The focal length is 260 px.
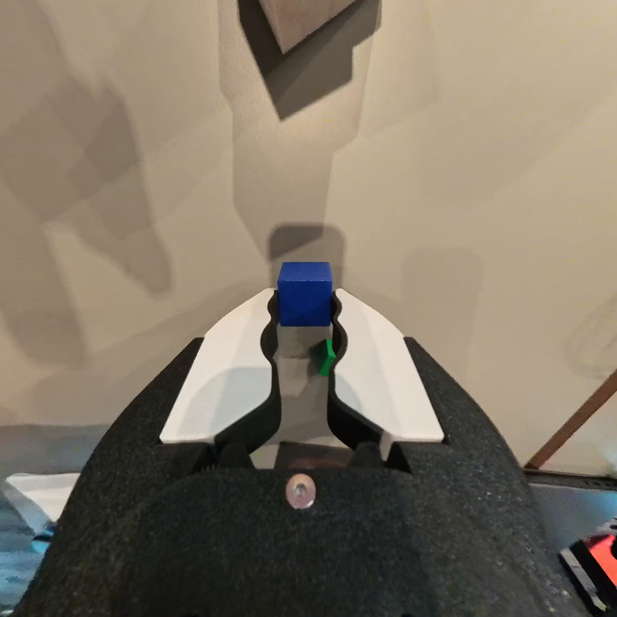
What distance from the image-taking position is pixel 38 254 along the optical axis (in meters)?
0.165

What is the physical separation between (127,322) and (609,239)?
33.3cm

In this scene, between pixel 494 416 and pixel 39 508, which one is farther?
pixel 39 508

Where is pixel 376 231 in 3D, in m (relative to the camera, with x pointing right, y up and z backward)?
(0.043, 0.048, -0.163)

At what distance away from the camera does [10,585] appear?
2.353 metres

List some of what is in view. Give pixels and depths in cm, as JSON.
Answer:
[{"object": "blue cube", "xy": [305, 293], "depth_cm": 11.9}]

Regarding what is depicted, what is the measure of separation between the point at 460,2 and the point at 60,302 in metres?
0.282

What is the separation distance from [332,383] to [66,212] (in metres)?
0.186

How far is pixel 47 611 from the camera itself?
3.8 centimetres

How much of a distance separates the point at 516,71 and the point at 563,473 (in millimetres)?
403

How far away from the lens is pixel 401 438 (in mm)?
63

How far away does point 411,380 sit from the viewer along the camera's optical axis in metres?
0.077

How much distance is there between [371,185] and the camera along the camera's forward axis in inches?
5.90

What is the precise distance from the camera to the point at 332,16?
0.113 meters

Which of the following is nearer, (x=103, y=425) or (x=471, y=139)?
(x=471, y=139)

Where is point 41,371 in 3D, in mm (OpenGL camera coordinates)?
(-217, -51, -211)

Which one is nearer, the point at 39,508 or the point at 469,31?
the point at 469,31

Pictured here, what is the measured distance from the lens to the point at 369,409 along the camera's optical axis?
0.226 ft
